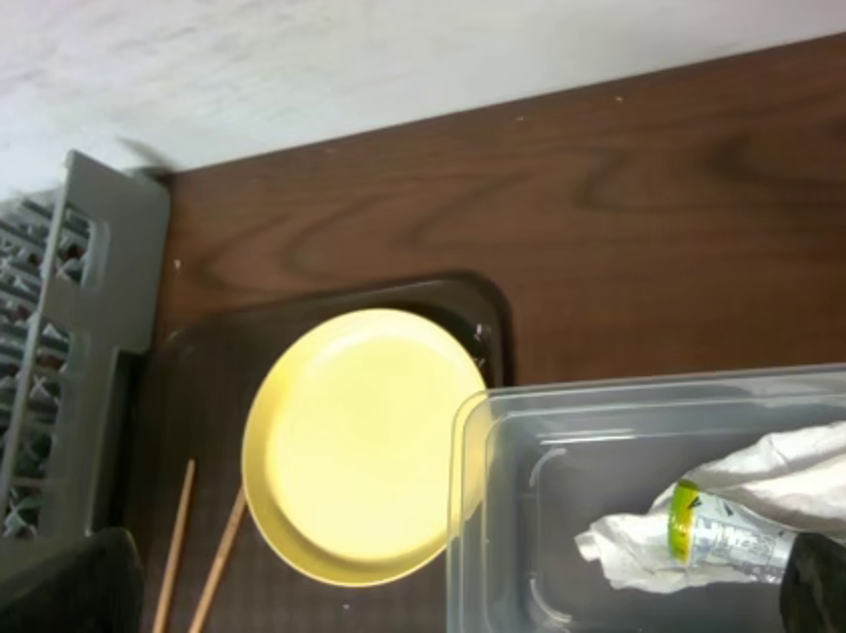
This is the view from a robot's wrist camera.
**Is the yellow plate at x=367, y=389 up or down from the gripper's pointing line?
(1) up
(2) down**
2

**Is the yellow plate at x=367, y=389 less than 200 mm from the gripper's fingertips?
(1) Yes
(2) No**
2

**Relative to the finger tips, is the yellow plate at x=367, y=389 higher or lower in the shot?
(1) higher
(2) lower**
1

